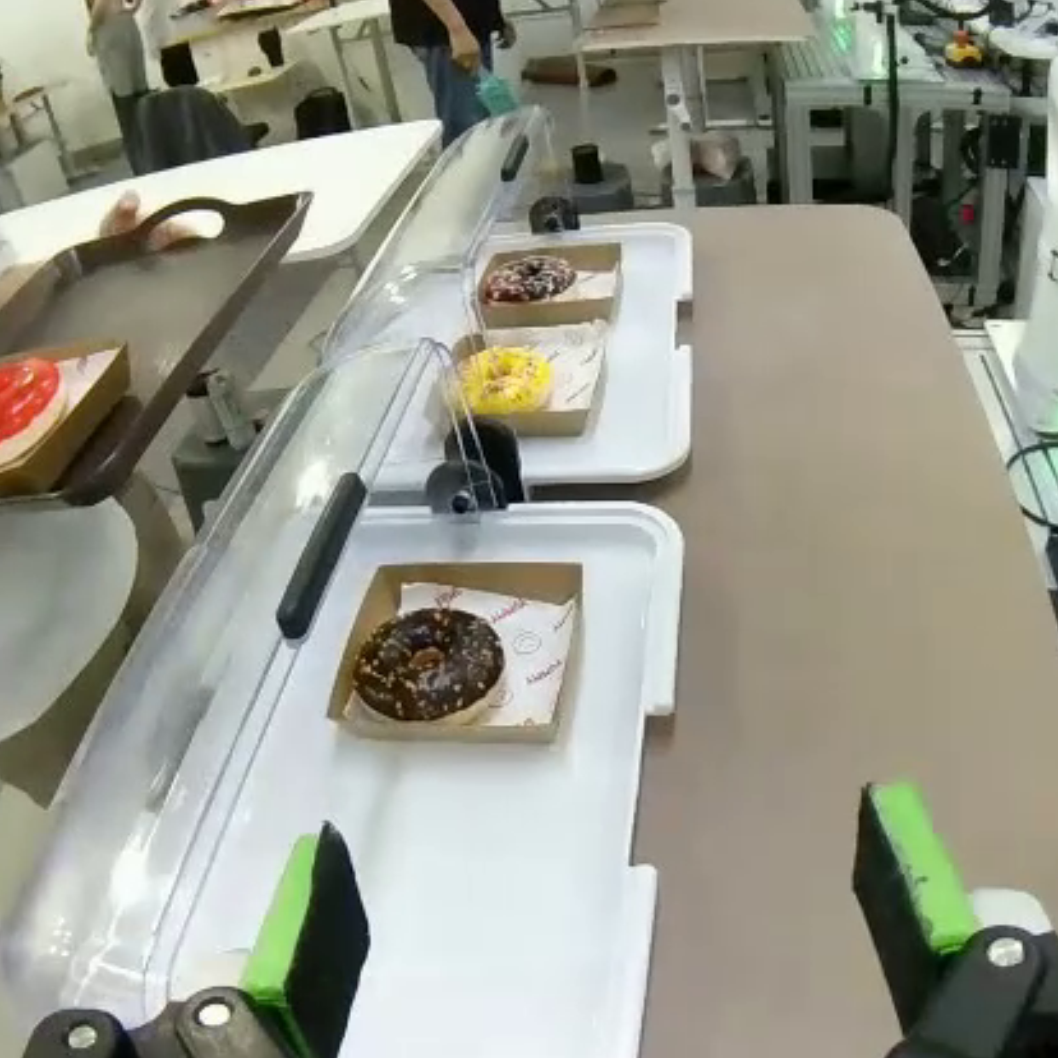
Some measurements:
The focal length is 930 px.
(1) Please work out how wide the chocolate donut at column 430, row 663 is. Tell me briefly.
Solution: 9.0 centimeters wide.
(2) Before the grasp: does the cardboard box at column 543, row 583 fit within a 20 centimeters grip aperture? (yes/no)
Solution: Yes
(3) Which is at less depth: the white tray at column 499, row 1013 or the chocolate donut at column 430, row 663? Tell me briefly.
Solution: It looks like the white tray is nearer.
